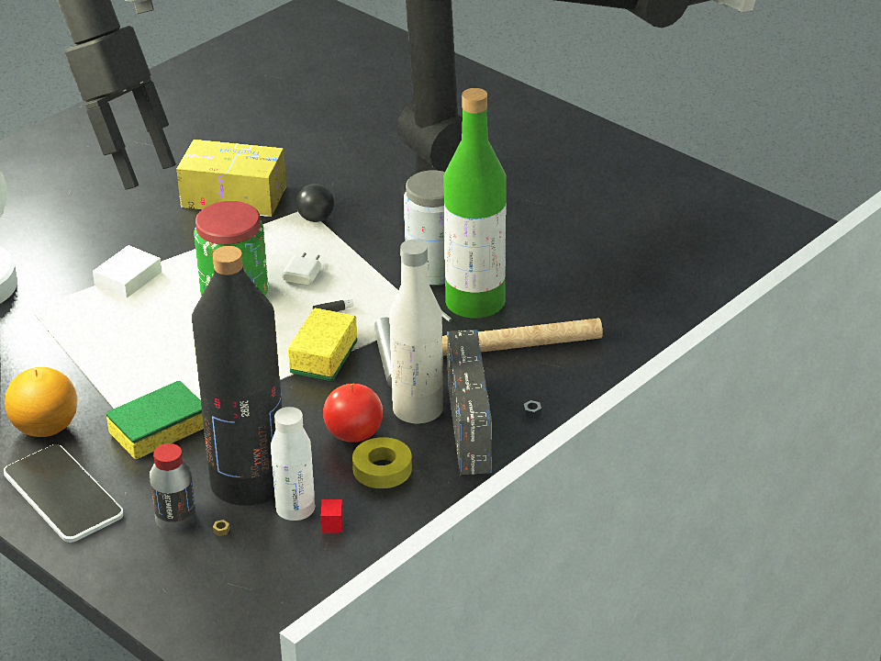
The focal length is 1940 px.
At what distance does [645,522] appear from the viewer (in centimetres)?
217.0

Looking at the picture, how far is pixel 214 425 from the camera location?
83.14 inches

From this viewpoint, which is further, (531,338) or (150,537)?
(531,338)

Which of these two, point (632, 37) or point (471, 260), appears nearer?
point (471, 260)

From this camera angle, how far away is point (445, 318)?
96.04 inches

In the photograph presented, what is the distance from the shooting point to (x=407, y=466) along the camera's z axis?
2.19 metres

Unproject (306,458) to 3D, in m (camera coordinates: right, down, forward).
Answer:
(-0.145, 0.139, 2.107)

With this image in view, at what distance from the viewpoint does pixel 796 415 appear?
235.7 cm

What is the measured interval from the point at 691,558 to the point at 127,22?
2887mm

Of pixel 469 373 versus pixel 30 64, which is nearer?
pixel 469 373

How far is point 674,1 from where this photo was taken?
256.7cm

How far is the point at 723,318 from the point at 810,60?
260.3cm

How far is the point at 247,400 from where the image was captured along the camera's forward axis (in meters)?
2.08

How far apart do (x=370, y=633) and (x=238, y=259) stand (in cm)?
42.7

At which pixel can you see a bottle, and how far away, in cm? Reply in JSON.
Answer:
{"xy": [416, 341], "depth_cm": 220.7}

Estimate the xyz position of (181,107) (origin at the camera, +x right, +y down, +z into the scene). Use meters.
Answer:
(-0.383, -0.329, 2.869)

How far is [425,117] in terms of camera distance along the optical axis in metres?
2.53

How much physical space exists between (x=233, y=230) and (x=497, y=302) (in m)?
0.34

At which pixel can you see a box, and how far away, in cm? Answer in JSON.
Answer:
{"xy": [469, 402], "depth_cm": 218.2}
